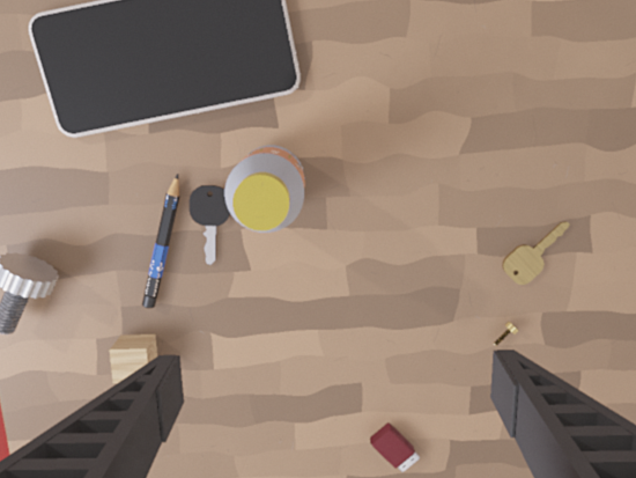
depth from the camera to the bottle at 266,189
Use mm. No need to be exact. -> It's 308 millimeters away.
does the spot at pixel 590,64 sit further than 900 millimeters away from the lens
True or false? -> false
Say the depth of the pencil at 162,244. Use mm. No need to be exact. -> About 402 millimeters from the camera.
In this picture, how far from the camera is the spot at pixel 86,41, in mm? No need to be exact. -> It's about 371 millimeters away.
